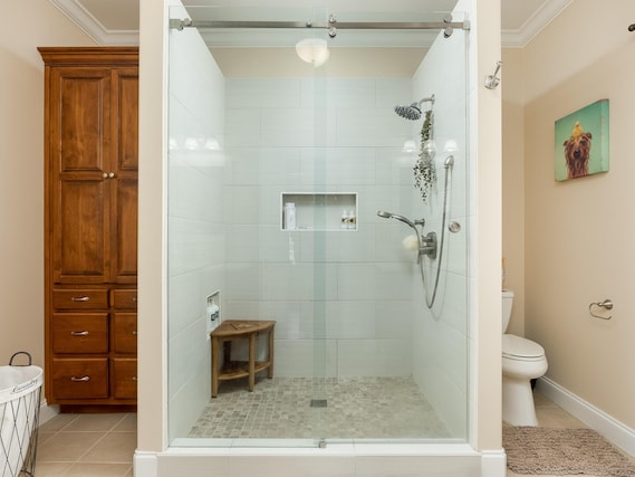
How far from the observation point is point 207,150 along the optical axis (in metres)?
1.93

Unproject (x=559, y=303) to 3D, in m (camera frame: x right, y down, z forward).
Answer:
(1.66, 0.44, 2.58)

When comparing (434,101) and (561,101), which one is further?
(561,101)

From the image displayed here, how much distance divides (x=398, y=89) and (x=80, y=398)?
8.65 ft

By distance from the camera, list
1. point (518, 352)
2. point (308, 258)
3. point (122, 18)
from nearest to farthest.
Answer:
point (308, 258)
point (518, 352)
point (122, 18)

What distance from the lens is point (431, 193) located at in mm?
2024

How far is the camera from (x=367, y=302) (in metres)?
2.01

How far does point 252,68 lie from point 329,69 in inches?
15.9

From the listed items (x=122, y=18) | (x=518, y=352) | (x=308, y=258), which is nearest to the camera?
(x=308, y=258)

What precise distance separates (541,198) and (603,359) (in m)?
1.16

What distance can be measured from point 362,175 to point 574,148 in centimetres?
145

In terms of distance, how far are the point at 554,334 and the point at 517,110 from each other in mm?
1755

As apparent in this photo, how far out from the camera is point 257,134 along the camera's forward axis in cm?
193

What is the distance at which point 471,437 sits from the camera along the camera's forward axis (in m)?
1.77

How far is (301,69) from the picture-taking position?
1923 millimetres

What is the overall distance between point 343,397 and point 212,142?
151 centimetres

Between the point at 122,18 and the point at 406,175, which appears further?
the point at 122,18

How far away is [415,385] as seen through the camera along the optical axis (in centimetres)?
197

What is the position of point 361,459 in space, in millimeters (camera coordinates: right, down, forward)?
(199, 1021, 1704)

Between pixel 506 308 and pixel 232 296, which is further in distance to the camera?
pixel 506 308

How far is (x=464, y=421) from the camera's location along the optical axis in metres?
1.80

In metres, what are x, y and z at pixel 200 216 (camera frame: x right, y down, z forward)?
(-0.62, -0.12, 1.92)

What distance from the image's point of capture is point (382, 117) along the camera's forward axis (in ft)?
6.72
